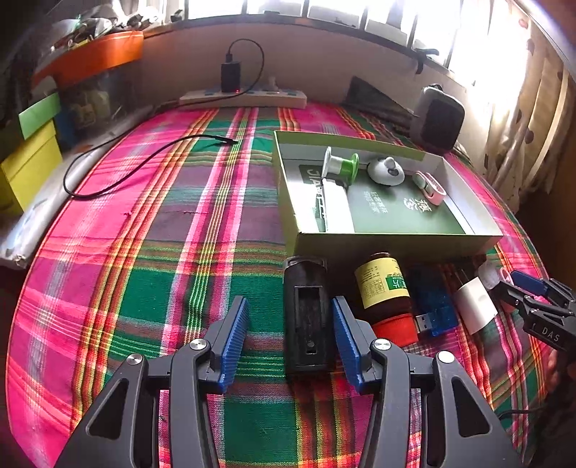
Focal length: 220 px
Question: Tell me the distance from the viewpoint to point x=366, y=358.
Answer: Roughly 7.0 centimeters from the viewpoint.

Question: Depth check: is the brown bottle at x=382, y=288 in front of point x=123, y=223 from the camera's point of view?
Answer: yes

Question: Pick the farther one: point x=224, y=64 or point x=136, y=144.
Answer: Point x=224, y=64, by depth.

